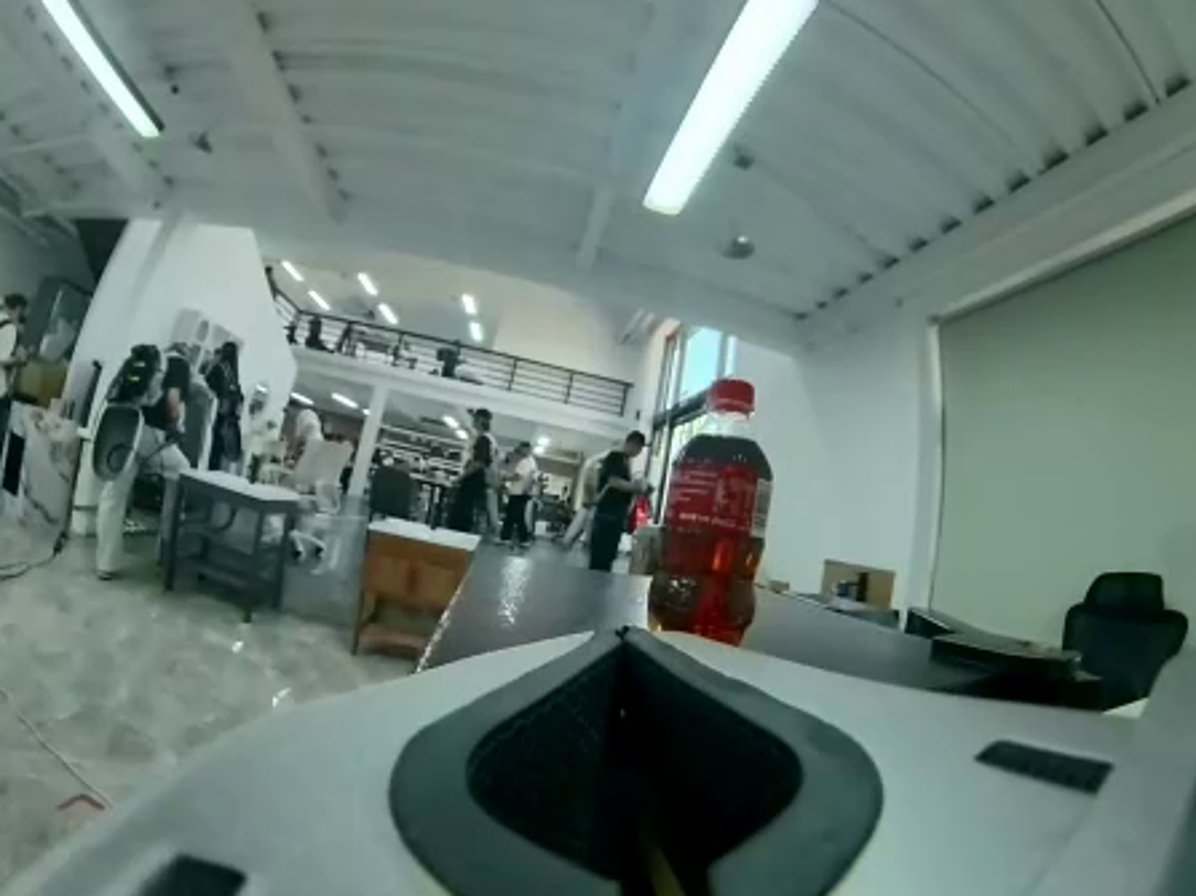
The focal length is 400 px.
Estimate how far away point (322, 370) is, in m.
5.079
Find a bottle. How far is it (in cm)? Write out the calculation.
Position in the image: (710, 512)
Opposite edges: (667, 500), (765, 516)
Apparent span = sqrt((765 - 667)**2 + (516 - 500)**2) = 99 px
Real span ~ 5.6 cm
Distance from the camera = focal length * real span / apparent span = 400 * 5.6 / 99 = 22.6 cm
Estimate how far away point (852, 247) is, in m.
2.175
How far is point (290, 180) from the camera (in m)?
2.182
